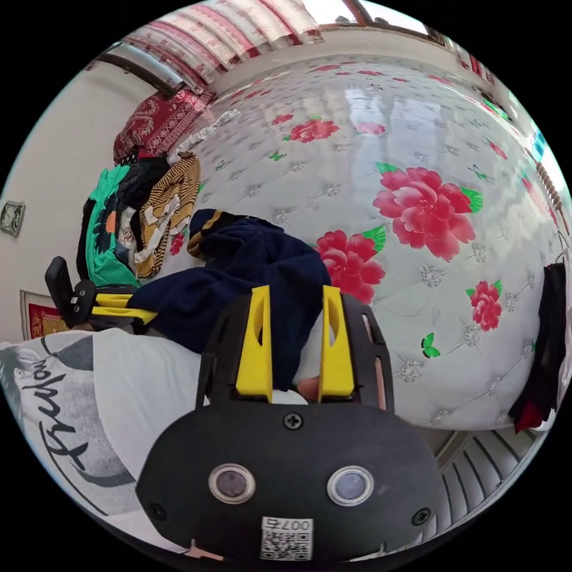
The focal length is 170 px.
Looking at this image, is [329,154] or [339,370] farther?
[329,154]

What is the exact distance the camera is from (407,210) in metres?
0.221

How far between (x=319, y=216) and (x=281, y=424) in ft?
0.991

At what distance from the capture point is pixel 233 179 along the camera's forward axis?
1.305 feet

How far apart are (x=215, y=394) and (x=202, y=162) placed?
2.672 feet

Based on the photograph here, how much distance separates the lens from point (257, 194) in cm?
34.6

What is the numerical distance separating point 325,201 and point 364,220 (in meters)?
0.083

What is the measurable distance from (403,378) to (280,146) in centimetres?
58.3

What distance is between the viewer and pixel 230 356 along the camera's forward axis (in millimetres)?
71

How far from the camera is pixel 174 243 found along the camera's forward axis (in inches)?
17.89

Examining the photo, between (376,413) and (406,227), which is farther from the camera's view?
(406,227)

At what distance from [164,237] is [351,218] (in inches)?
24.06

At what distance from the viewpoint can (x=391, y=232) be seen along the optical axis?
0.229 metres

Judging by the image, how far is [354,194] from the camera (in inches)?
10.28

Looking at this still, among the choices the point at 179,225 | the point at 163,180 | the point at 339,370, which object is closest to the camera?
the point at 339,370

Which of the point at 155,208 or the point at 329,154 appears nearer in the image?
the point at 329,154

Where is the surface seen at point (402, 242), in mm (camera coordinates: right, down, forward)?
(181, -80, 220)

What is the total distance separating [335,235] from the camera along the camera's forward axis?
263 millimetres

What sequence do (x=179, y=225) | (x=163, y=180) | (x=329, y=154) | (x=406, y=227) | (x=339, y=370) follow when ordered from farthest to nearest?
1. (x=163, y=180)
2. (x=179, y=225)
3. (x=329, y=154)
4. (x=406, y=227)
5. (x=339, y=370)

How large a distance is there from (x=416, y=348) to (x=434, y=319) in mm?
51

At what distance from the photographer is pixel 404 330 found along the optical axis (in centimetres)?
20.1

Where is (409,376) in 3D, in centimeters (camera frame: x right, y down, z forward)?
(17.4, 11.9, 18.4)

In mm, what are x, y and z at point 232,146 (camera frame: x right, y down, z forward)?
(-202, -539, 457)
